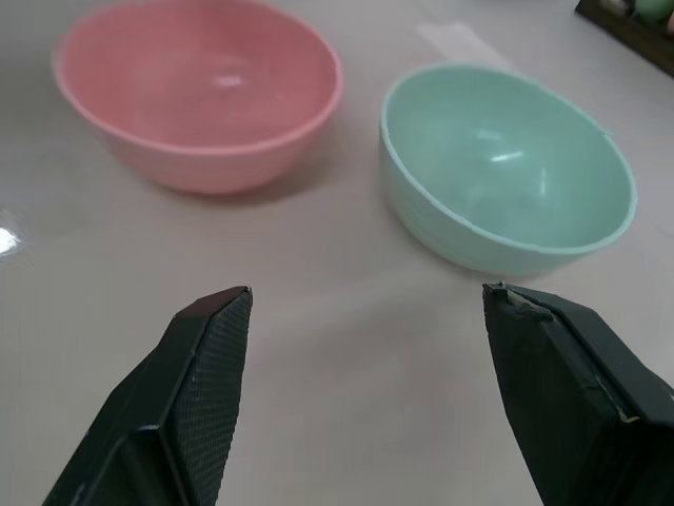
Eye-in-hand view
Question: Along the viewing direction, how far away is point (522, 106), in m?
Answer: 0.247 meters, roughly.

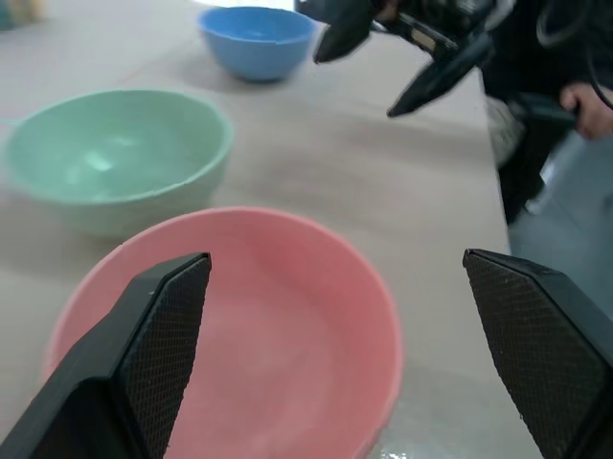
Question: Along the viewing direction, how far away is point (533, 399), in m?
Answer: 0.073 meters, roughly.

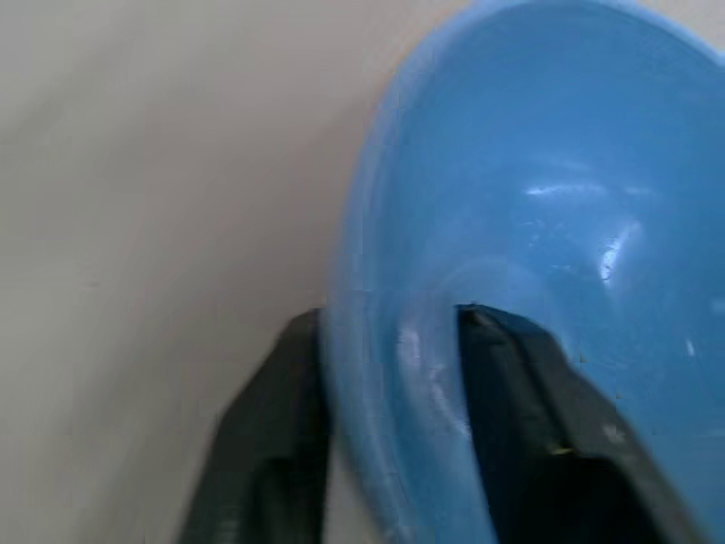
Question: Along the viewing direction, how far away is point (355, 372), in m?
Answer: 0.071 meters, roughly.

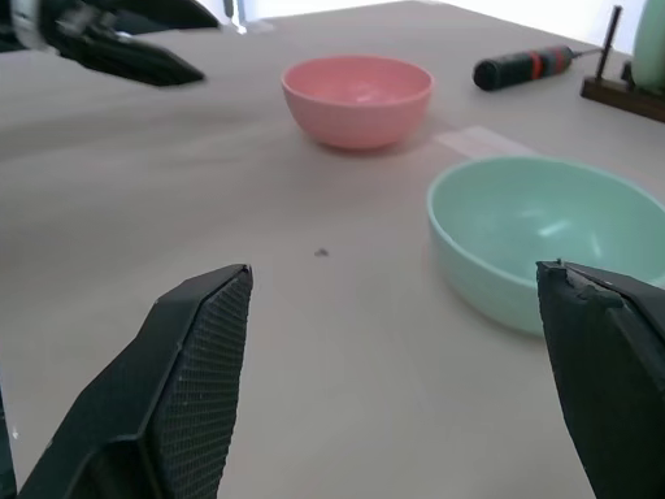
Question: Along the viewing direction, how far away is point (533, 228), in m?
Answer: 0.320 meters, roughly.

